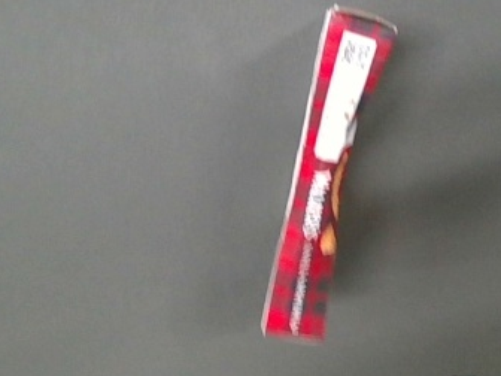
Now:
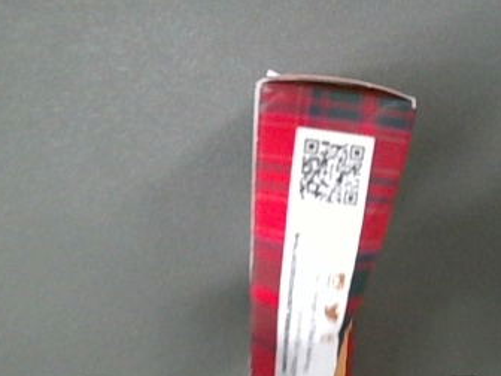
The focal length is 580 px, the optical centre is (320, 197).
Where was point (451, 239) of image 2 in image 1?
[410, 120]
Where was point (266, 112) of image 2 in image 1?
[331, 23]
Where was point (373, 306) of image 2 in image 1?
[361, 153]
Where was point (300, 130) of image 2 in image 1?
[345, 32]
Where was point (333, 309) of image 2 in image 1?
[347, 114]
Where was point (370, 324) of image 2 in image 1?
[357, 163]
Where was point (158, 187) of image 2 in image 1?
[249, 64]
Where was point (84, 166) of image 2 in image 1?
[209, 46]
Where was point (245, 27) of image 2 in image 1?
out of view
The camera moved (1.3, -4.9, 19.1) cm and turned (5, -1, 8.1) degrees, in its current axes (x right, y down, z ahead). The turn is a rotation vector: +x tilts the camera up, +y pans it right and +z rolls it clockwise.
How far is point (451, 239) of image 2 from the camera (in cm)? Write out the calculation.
In image 1: (410, 120)
Lens distortion: small
Without the rotation = (410, 120) rotated by (-5, 1, -8.1) degrees = (411, 158)
Disparity in y = 158 - 239 = -81 px
Pixels from centre = 158 - 197 = -39 px
Depth = (focal length · move down - pixels from centre · move ahead) / disparity = (580 · (-4.9) - (-39) · 19.1) / (-81) = (-2842 - (-744.9)) / (-81) = -2097.1 / (-81) = 25.9 cm
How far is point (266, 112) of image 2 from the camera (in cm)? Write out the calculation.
In image 1: (331, 23)
Lens distortion: small
Without the rotation = (331, 23) rotated by (-5, 1, -8.1) degrees = (320, 76)
Disparity in x = 320 - 266 = 54 px
Pixels from centre = 320 - 320 = 0 px
Depth = (focal length · move right - pixels from centre · move ahead) / disparity = (580 · 1.3 - 0 · 19.1) / 54 = (754 - 0) / 54 = 754 / 54 = 14.0 cm
